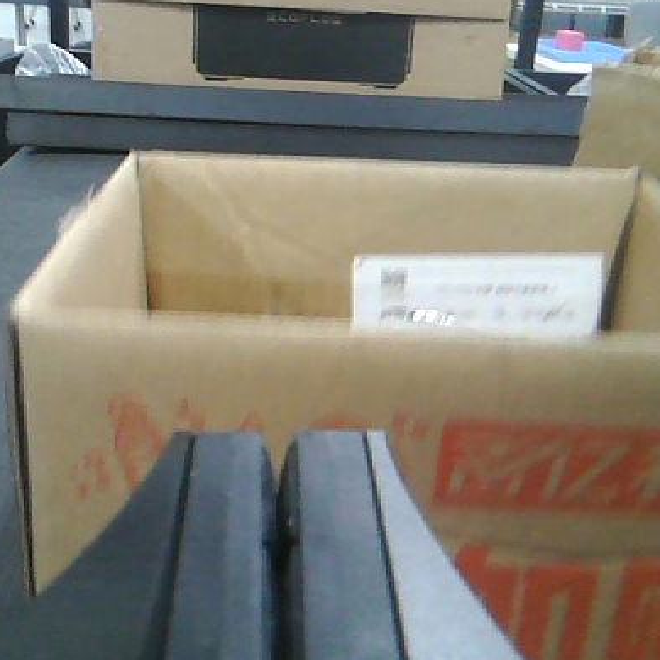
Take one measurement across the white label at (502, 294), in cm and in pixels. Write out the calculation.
Physical size: about 10.2 cm
Edge pixels: (352, 294), (605, 294)
Size in pixels = 605 - 352 = 253 px
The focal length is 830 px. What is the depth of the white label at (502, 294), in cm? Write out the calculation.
Depth = focal length * physical size / size in pixels = 830 * 10.2 / 253 = 33.5 cm
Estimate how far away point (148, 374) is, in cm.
19.4
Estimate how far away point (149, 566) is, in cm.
7.7
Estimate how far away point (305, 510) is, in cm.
8.6
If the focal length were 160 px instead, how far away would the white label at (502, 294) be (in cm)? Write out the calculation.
Depth = focal length * physical size / size in pixels = 160 * 10.2 / 253 = 6.5 cm
